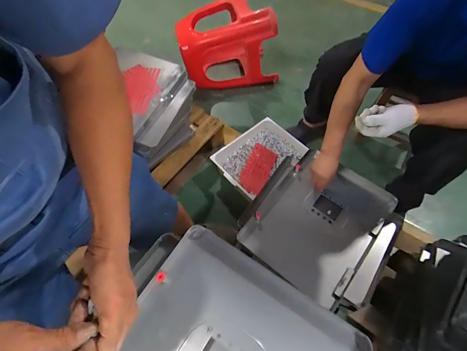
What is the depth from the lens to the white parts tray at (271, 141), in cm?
127.9
